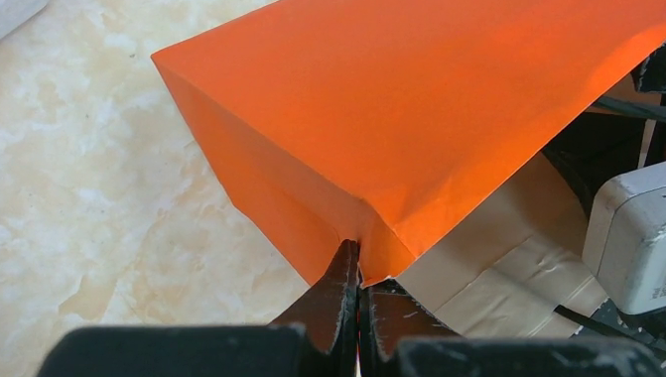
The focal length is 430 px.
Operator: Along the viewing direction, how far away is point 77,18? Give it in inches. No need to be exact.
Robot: roughly 15 in
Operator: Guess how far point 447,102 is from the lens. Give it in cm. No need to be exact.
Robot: roughly 14 cm
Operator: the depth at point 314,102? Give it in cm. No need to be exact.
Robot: roughly 16 cm
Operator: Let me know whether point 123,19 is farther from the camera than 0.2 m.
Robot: yes
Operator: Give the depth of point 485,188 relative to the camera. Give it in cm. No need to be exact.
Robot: roughly 11 cm
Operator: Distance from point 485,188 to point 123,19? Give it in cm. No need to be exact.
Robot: roughly 38 cm
